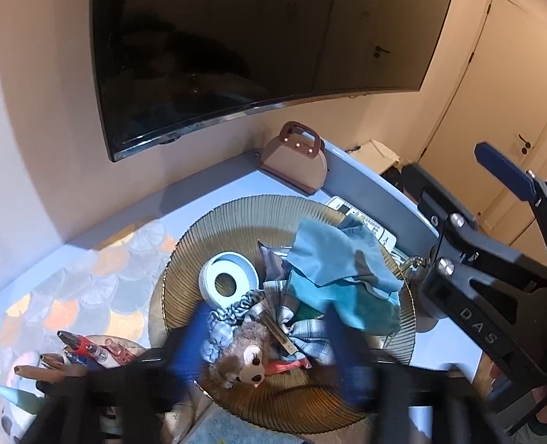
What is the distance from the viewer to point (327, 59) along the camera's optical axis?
30.1 cm

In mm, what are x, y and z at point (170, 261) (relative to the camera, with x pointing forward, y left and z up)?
(221, 94, -36)

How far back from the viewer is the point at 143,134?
0.191m

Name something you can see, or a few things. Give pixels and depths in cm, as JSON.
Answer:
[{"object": "blue-grey plaid cloth", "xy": [266, 320], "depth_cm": 21.4}, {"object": "ribbed gold round tray", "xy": [220, 223], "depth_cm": 29.0}, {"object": "holder", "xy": [132, 345], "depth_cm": 13.1}, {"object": "pink handbag", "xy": [296, 160], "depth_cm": 41.3}, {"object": "small brown plush animal", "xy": [246, 354], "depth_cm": 18.5}, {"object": "light blue cloth", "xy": [326, 253], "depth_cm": 24.4}]

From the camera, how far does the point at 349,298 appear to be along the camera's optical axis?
0.735ft

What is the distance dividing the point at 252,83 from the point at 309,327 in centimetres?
24.5

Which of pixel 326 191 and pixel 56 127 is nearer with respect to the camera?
pixel 56 127

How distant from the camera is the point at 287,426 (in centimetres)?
15.4

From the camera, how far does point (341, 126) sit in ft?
2.371

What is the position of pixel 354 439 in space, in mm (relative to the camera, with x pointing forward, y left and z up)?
(190, -89, -227)

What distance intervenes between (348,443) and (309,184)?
0.374 m

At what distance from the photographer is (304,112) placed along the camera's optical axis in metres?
0.538

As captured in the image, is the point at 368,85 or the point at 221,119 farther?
the point at 368,85

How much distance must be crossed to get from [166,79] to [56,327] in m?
0.292

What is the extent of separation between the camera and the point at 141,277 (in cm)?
27.9

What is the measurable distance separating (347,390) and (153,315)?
0.247m

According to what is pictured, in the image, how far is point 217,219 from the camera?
285 millimetres

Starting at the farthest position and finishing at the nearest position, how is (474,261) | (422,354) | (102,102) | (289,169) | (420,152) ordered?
1. (420,152)
2. (289,169)
3. (422,354)
4. (102,102)
5. (474,261)
